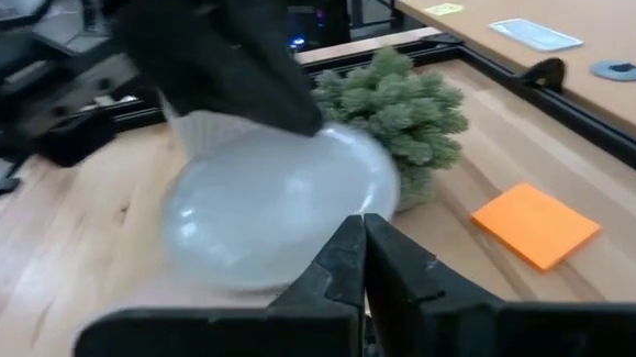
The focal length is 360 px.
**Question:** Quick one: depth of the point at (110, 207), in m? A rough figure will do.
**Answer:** Around 0.42 meters.

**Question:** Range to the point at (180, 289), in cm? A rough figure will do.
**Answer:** Around 31 centimeters.

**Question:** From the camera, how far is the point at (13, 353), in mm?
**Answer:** Around 290 millimeters.

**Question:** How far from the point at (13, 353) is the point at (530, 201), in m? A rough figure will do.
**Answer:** Around 0.45 meters.

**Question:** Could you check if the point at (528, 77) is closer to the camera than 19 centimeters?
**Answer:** No.

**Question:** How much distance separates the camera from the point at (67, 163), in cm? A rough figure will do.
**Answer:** Around 16 centimeters.

